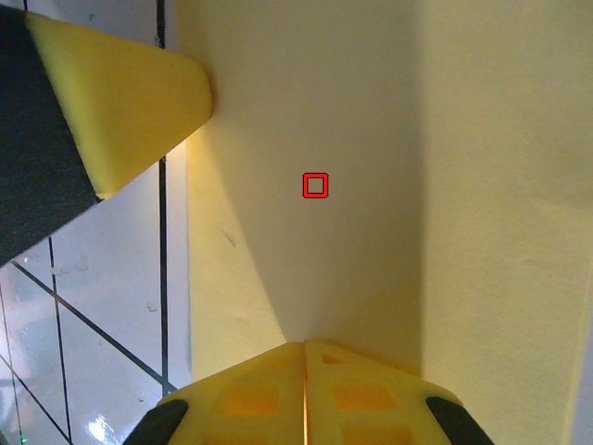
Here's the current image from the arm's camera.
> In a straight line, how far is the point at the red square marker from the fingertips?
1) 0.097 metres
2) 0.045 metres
2)
